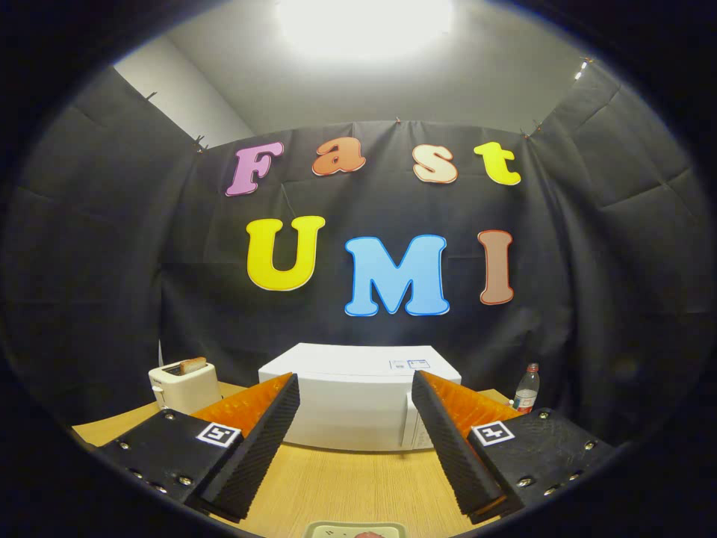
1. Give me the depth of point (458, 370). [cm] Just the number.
70.3
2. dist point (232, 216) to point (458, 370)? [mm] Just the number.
1093
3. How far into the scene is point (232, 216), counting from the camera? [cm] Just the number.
90.7
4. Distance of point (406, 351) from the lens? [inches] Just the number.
23.0
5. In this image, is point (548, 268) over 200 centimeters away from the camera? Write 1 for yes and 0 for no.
0
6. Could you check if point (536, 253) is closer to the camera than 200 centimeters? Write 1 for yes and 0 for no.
1
